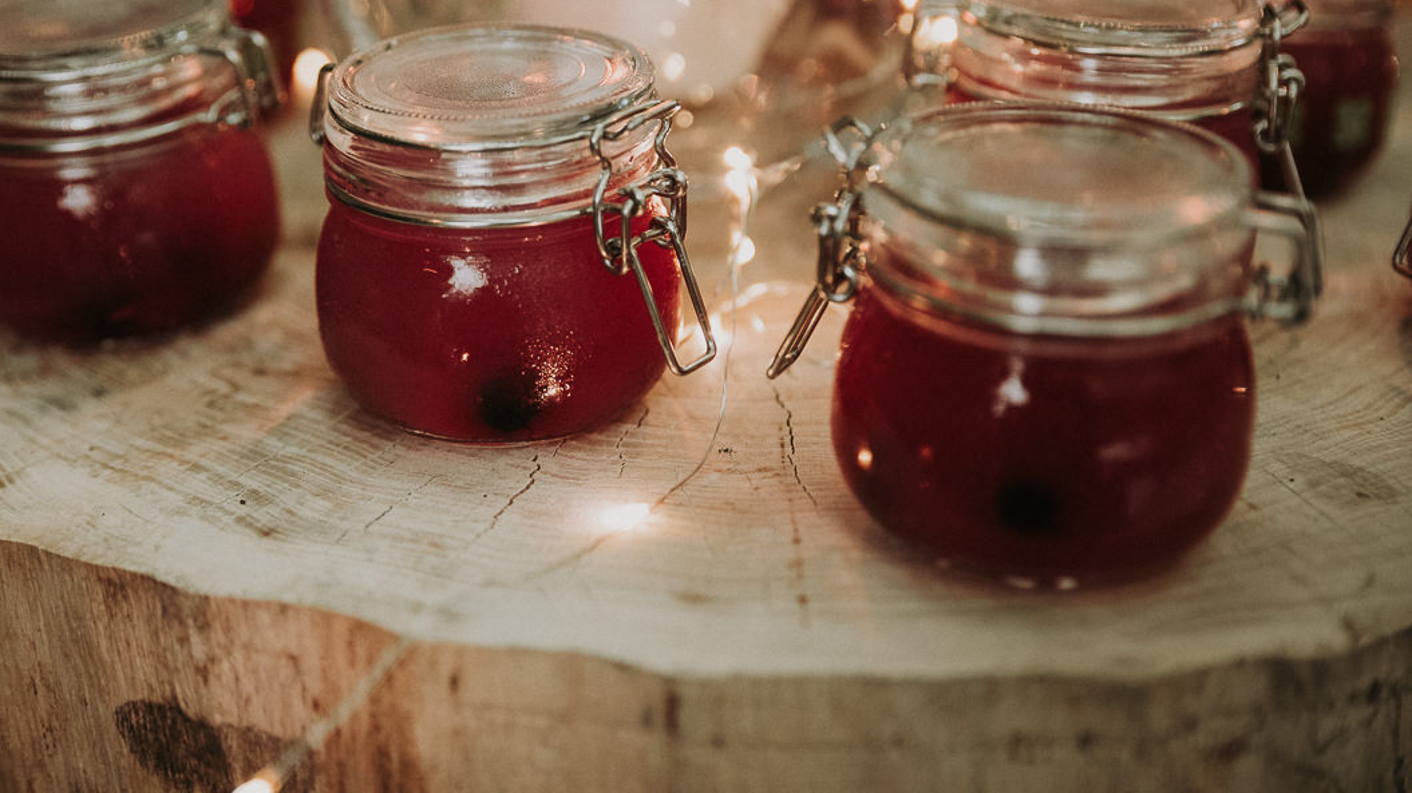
1. Estimate how far from the lens the glass jar at (x=1047, y=334) is.
0.371 metres
2. What's the overall length of the glass jar lid at (x=1059, y=218)?
0.069 metres
3. Set the gripper width for the glass jar at (x=1047, y=334): how wide is it?
0.084 metres
